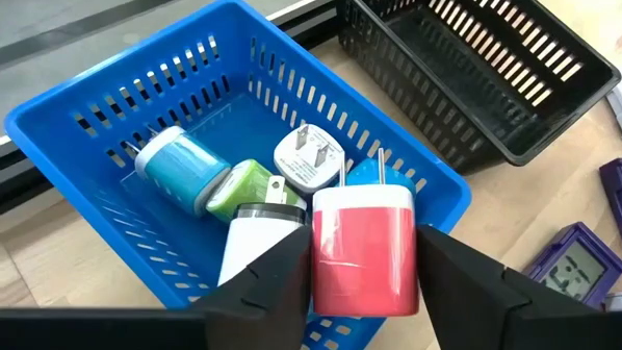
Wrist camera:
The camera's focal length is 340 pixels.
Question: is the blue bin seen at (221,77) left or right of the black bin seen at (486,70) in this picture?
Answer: left

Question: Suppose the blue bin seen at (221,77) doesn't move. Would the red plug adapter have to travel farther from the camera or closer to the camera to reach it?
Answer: farther

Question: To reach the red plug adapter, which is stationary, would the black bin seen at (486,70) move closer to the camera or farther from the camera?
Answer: closer

